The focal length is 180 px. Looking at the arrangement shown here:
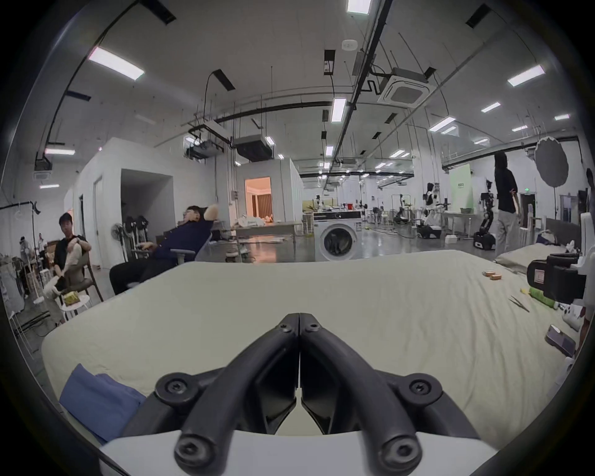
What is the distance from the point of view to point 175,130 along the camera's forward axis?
5.456m

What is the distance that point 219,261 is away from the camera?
11.272 ft

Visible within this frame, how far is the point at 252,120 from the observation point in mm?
6574

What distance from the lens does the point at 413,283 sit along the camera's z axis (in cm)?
60.4

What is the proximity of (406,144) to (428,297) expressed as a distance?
347.14 inches

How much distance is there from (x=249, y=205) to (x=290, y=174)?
224.4cm

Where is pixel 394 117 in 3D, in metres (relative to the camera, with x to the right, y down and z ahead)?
(4.533, -5.705, 6.209)

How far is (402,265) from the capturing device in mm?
822

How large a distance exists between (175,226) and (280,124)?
642.9cm

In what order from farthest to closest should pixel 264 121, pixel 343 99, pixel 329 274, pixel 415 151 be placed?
1. pixel 264 121
2. pixel 415 151
3. pixel 343 99
4. pixel 329 274

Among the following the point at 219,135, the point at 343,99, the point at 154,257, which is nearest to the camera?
the point at 154,257

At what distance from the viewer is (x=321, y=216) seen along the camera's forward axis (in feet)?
6.838

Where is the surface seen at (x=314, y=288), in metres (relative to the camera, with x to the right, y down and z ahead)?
(0.065, 0.202, 0.680)

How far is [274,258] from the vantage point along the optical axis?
11.190 ft

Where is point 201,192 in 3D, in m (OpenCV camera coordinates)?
(-3.623, -1.723, 5.859)

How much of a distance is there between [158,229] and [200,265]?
548.7 cm

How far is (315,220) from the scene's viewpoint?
6.878 feet

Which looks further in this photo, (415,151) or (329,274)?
(415,151)

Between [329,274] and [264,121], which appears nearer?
[329,274]

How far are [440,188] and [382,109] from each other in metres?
4.155

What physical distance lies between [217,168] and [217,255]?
4.125m

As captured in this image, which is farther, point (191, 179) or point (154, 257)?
point (191, 179)

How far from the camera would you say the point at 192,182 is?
17.499 feet
